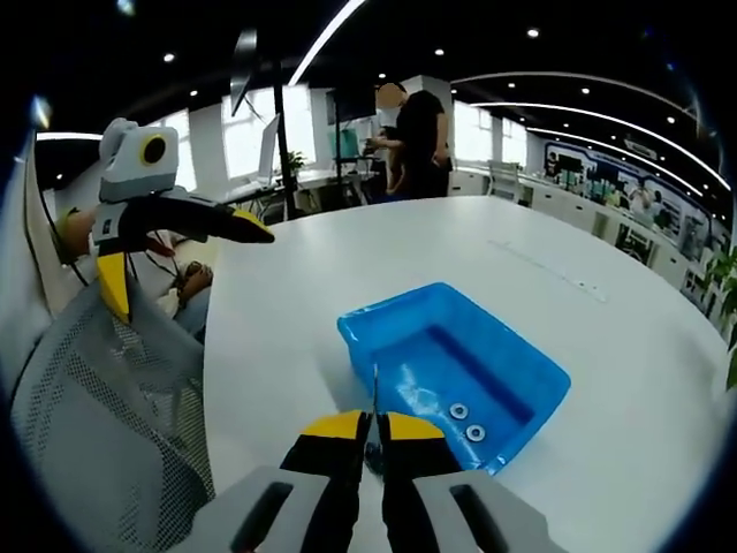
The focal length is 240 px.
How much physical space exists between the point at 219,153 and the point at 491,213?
4.277m

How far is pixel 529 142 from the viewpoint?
14.689 feet

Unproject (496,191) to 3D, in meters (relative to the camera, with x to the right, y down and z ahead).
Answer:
(1.501, -1.237, 2.456)

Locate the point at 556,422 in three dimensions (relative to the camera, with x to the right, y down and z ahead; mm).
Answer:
(164, 113, 147)

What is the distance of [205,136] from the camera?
269.0 centimetres

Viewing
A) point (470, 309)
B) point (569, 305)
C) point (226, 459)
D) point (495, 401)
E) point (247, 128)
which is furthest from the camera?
point (247, 128)

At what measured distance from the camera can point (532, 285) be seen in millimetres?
337

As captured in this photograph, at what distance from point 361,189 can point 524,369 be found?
2331 millimetres

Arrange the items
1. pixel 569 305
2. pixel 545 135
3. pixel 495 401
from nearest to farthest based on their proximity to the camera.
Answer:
pixel 495 401 < pixel 569 305 < pixel 545 135

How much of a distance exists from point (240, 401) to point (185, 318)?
2.146ft

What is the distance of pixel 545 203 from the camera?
6.277ft

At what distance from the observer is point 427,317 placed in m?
0.252

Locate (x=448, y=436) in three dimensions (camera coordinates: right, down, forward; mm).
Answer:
(58, 108, 157)

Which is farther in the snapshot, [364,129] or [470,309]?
[364,129]

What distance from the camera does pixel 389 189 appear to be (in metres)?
2.171

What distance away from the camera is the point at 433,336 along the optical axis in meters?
0.248

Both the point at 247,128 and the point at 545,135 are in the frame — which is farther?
the point at 545,135

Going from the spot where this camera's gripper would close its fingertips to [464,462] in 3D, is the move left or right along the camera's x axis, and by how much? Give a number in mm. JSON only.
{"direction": "right", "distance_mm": 63}

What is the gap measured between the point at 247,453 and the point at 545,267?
21.03 inches

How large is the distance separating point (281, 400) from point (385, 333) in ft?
0.382

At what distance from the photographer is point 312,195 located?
2.646 metres

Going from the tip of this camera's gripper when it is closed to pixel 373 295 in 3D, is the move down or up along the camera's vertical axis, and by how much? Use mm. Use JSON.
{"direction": "up", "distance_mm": 61}

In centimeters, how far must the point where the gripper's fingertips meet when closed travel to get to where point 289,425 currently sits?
9.5

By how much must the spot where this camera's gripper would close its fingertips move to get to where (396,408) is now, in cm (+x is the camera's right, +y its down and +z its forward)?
(1.2, 1.2, 2.0)

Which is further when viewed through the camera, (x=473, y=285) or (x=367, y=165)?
(x=367, y=165)

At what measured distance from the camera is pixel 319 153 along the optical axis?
382.0cm

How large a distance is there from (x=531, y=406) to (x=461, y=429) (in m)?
0.064
